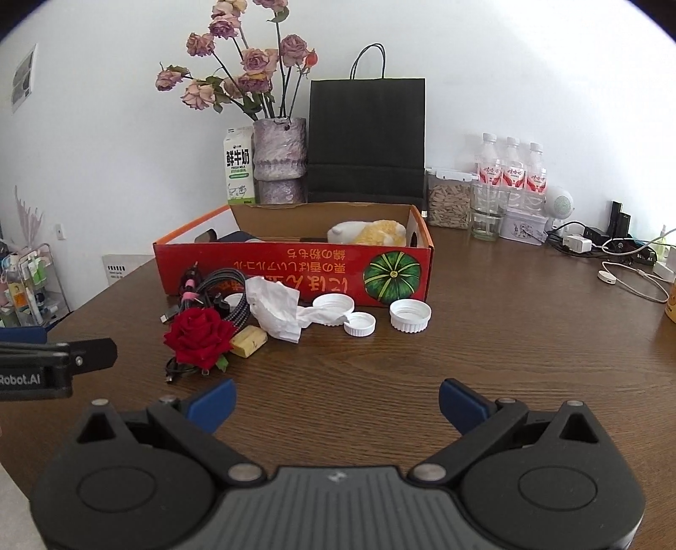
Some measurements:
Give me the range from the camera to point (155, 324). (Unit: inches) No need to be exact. Around 12 in
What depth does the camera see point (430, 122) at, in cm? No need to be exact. Around 63 cm
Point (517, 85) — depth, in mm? Around 519 mm
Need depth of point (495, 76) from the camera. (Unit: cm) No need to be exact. Around 53 cm
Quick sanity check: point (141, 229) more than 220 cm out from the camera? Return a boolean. False
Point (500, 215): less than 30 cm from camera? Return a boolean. False
